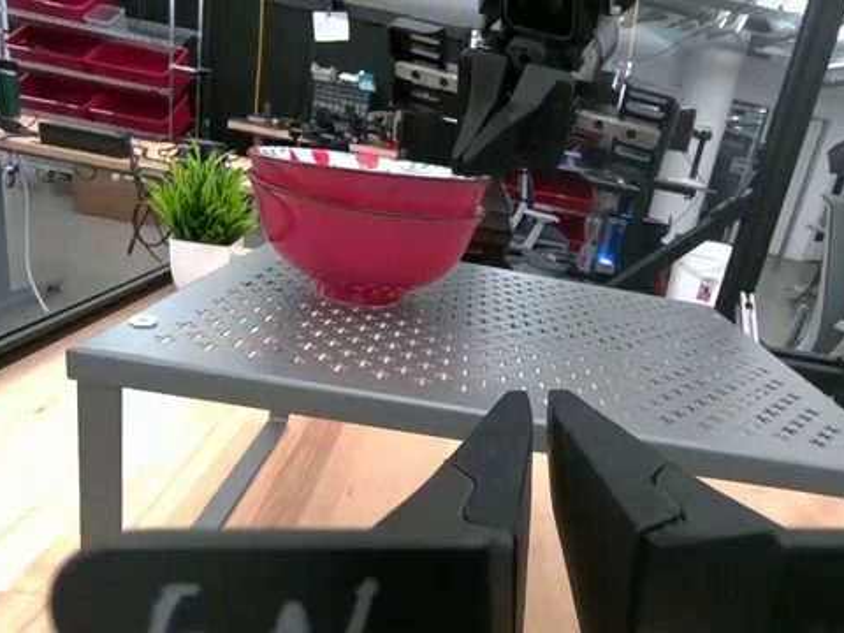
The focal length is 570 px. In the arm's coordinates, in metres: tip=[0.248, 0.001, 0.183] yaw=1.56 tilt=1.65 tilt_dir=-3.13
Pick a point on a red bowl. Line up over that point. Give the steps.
Red bowl: pixel (373, 254)
Where the gripper would land: (498, 602)
Error right in the picture ≈ -0.063 m
Error up in the picture ≈ 0.146 m
Picture right, in the arm's axes = (cos(yaw), sin(yaw)) = (cos(1.56), sin(1.56)) = (0.011, 1.000)
Picture up, in the arm's axes = (-sin(yaw), cos(yaw)) = (-1.000, 0.011)
Move = error right × picture right + error up × picture up = -0.063 × (0.011, 1.000) + 0.146 × (-1.000, 0.011) = (-0.147, -0.061) m
Goal = tip + move = (0.248, 0.001) + (-0.147, -0.061) = (0.101, -0.060) m
Distance to move = √((-0.147)² + (-0.061)²) = 0.159 m
Lined up before the move (within 0.02 m)? 0.159 ≥ 0.02, so no
